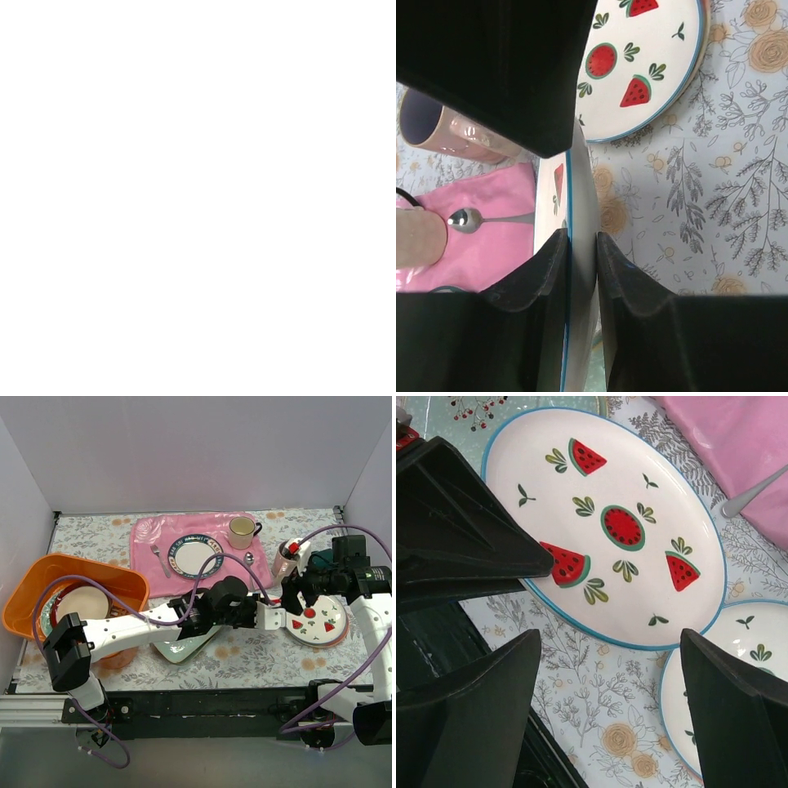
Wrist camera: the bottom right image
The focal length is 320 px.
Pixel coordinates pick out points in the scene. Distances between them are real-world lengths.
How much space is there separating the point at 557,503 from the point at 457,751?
0.169 m

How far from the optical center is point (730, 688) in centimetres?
8.3

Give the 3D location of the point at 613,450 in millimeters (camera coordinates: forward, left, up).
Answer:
(260, -18, 115)

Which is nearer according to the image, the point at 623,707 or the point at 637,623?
the point at 637,623

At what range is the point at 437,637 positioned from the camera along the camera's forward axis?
413 millimetres

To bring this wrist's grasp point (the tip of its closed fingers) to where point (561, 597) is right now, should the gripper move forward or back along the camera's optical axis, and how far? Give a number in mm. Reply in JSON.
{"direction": "forward", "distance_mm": 31}

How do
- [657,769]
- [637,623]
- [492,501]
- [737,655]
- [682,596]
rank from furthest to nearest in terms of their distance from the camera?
[657,769]
[737,655]
[682,596]
[637,623]
[492,501]

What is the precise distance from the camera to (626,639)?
0.620 feet

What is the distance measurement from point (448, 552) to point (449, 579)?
1.2 centimetres

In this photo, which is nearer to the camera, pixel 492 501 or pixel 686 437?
pixel 492 501

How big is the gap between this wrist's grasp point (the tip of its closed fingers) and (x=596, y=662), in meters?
0.234

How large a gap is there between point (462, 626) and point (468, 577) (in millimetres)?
284

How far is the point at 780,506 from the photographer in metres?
0.326

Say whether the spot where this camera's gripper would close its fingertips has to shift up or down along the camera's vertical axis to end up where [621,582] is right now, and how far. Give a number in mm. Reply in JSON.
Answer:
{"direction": "up", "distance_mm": 27}

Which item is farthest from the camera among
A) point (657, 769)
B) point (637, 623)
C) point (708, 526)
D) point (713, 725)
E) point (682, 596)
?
point (657, 769)

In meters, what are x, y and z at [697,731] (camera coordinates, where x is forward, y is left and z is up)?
(0.116, -0.040, -0.052)

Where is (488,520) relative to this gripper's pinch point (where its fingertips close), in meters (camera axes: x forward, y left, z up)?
(0.013, 0.059, 0.056)

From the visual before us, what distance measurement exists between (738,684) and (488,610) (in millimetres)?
359

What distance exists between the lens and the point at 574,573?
0.195m

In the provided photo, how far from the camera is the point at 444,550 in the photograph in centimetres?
13.6

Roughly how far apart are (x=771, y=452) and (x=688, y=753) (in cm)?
33.6

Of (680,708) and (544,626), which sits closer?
(680,708)

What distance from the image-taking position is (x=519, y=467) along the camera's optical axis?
205 millimetres

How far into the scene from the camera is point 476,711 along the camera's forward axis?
0.082 m

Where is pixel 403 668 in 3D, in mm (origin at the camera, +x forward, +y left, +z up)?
(420, 240, -98)

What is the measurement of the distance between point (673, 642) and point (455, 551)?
141mm

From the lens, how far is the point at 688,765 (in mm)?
330
